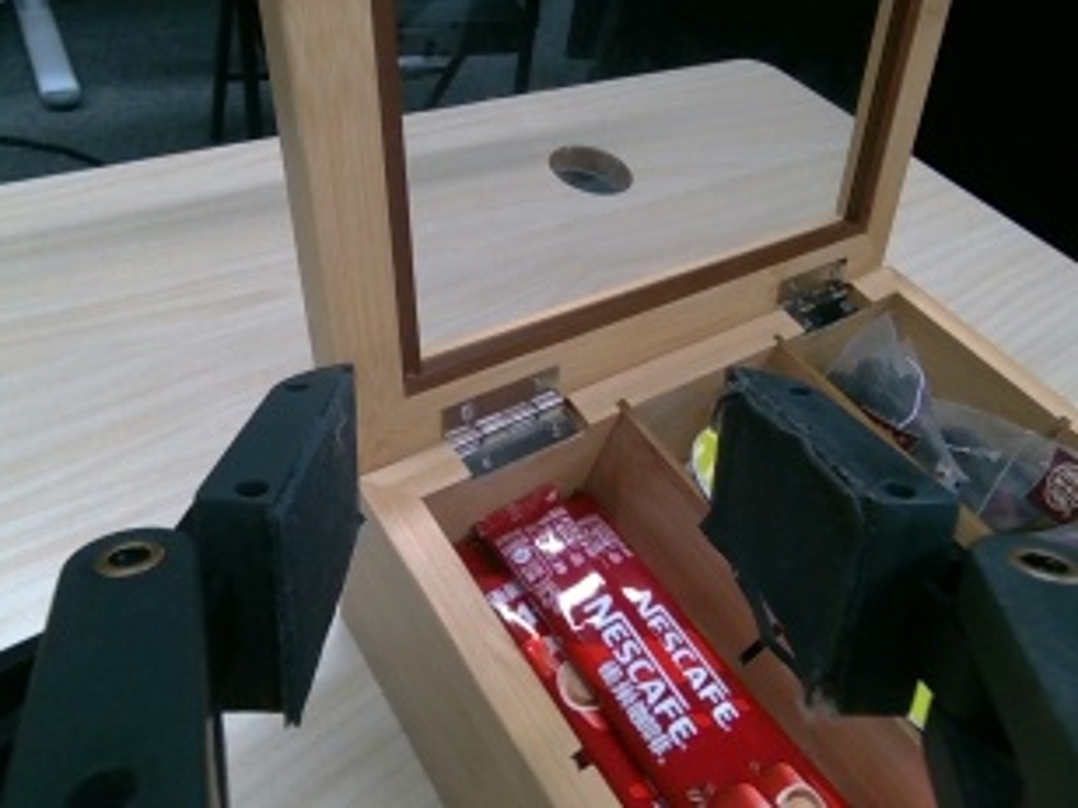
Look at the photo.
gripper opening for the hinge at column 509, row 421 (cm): 2
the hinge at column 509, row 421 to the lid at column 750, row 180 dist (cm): 11
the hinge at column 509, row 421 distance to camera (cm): 21
